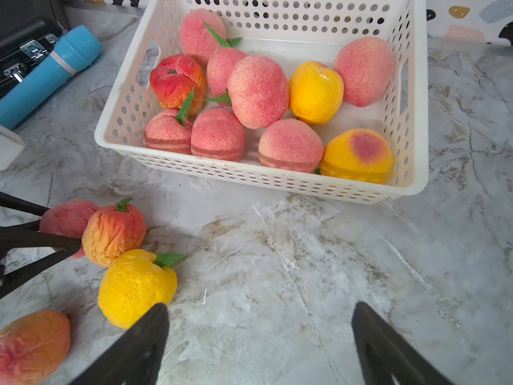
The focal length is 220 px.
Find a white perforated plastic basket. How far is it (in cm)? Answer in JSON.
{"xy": [296, 32], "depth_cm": 33.2}
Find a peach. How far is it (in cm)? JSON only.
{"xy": [364, 63], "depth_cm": 24.5}
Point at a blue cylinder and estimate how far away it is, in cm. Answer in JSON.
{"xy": [78, 48], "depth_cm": 34.6}
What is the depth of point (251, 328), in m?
0.245
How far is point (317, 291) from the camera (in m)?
0.248
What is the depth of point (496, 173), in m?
0.263
